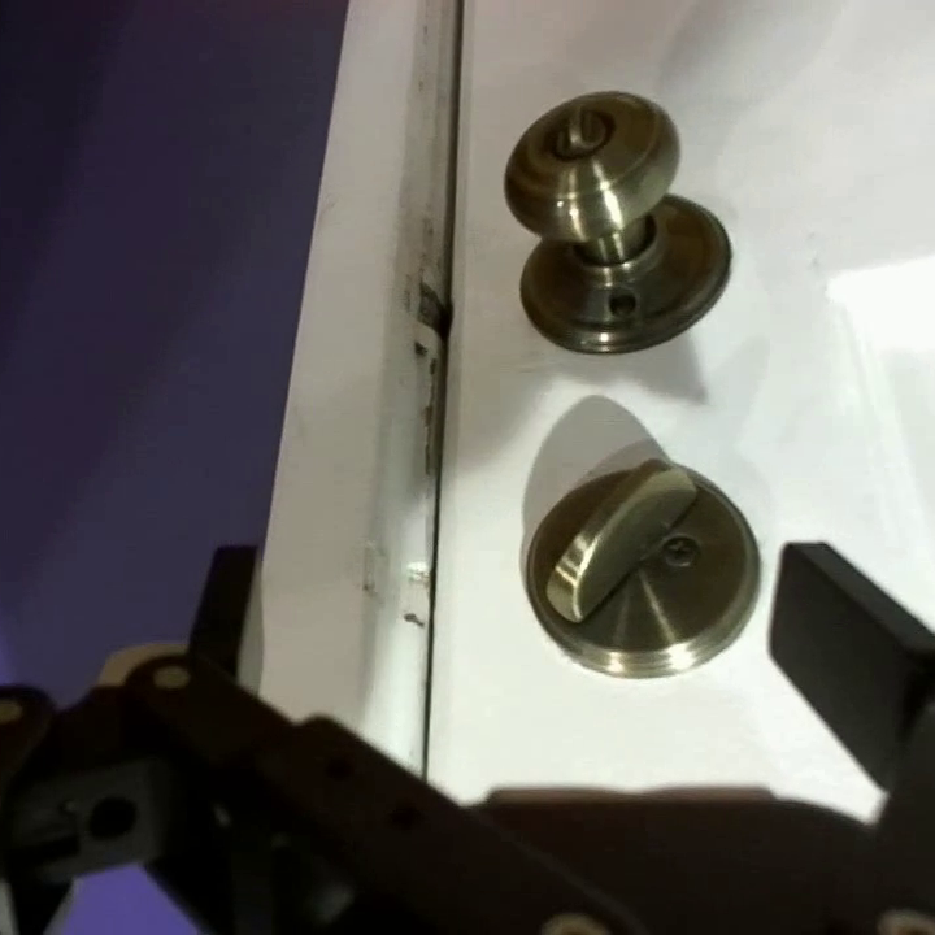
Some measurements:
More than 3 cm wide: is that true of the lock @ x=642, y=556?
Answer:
yes
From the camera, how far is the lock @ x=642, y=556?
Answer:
The lock @ x=642, y=556 sits about 26.3 cm away.
